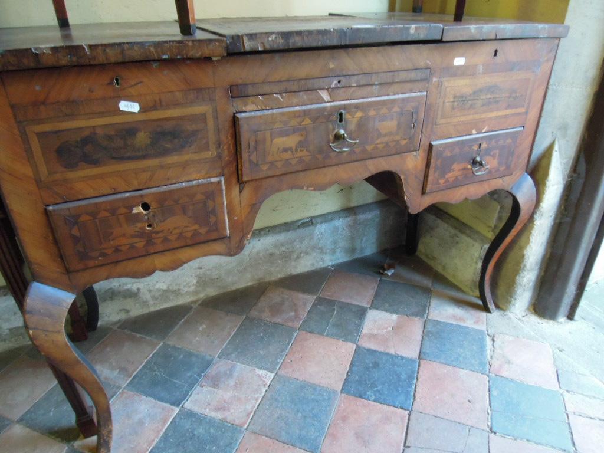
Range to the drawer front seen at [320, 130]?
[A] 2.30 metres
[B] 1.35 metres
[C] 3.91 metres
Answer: B
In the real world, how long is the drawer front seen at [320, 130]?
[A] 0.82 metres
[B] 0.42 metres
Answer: B
